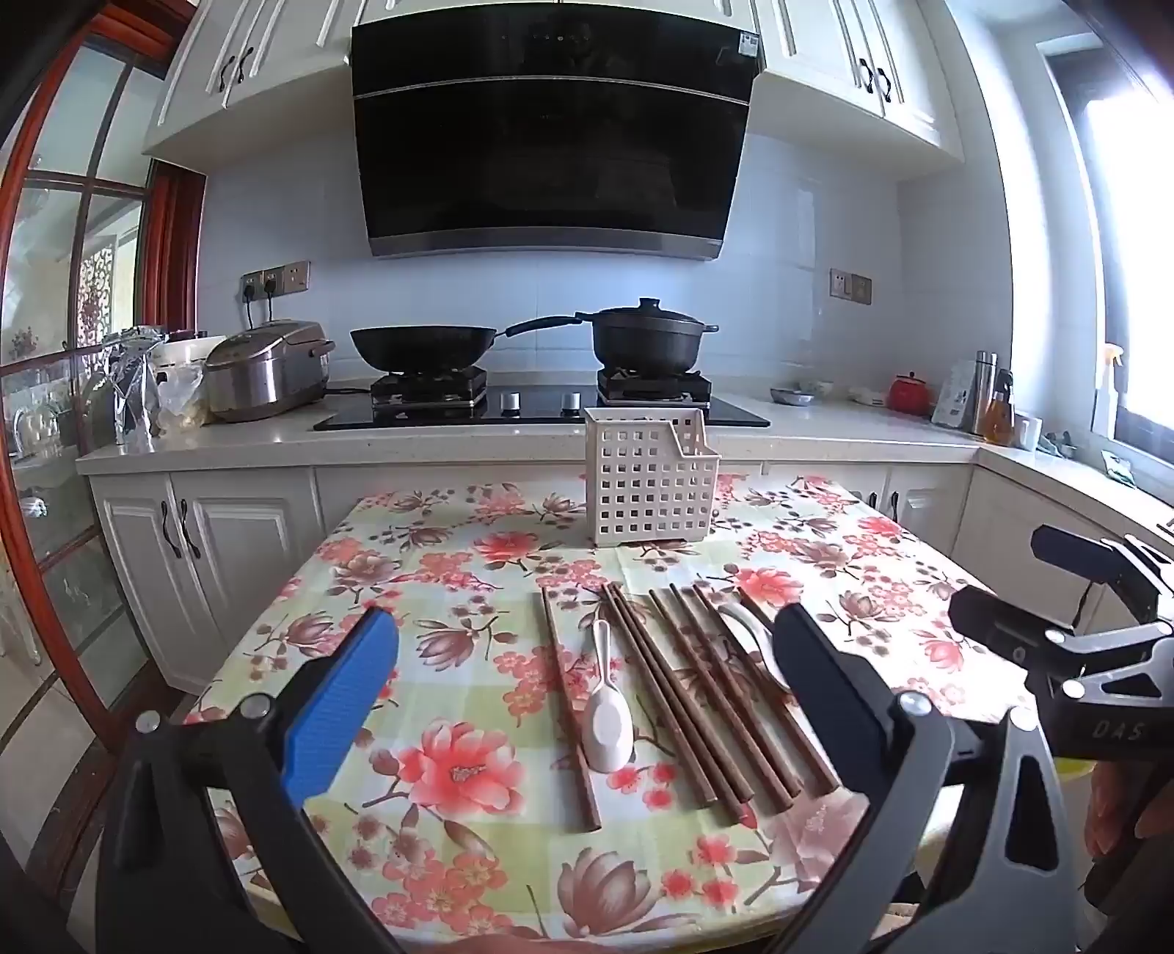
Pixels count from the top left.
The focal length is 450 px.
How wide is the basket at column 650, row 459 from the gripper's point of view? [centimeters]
Around 15.0 cm, I'd say.
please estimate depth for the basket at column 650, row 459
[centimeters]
About 49.0 cm.
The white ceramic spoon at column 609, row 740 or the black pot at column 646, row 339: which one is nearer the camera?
Should be the white ceramic spoon.
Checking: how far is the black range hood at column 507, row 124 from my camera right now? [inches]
Close to 30.0 in.
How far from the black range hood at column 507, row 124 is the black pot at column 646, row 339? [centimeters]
It comes to 60.1 cm.
